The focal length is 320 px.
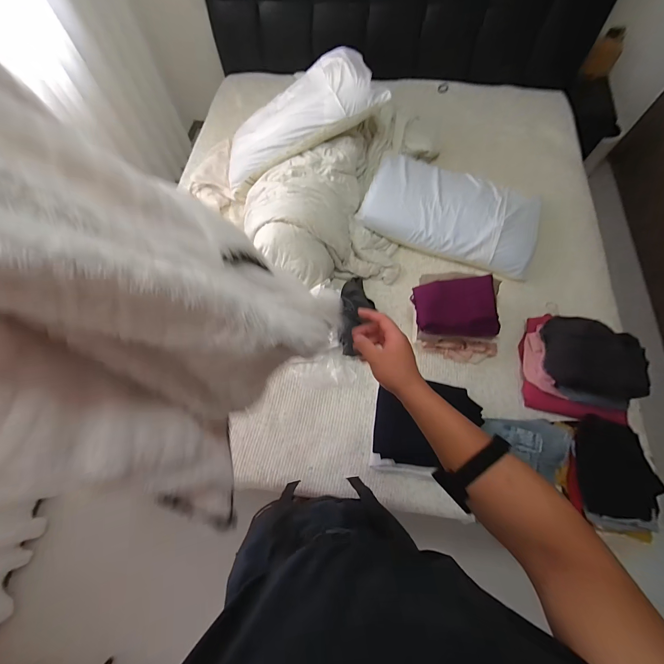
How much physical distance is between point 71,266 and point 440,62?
2.043m

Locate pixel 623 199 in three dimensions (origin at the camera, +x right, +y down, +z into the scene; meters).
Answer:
(1.914, -0.864, 2.129)

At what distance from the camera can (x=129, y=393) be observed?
323 millimetres

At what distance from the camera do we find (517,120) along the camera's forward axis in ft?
5.360

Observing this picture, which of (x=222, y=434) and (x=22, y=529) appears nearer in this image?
(x=222, y=434)

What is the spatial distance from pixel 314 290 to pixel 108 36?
4.807 ft

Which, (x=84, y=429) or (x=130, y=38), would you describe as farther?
(x=130, y=38)

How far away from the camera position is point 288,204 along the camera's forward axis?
107.6 centimetres

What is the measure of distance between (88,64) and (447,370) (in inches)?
73.26

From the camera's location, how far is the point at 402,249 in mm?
1268

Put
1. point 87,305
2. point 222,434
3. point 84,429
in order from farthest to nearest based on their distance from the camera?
point 222,434 > point 84,429 > point 87,305

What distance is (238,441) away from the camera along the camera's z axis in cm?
97.7

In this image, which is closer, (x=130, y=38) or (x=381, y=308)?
(x=381, y=308)

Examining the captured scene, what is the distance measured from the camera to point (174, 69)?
5.726ft

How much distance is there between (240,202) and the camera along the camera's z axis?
4.344 feet

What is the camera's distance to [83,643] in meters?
1.158

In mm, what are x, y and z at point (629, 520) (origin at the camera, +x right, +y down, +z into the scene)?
(768, 490, 823)

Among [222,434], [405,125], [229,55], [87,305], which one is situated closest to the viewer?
[87,305]

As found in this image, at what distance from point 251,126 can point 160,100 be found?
744 mm

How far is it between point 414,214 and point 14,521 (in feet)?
6.314

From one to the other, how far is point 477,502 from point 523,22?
205.5 centimetres

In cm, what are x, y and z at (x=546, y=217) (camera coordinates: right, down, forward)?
(91.7, -48.8, 138.4)

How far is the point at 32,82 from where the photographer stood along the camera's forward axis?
111.6 cm
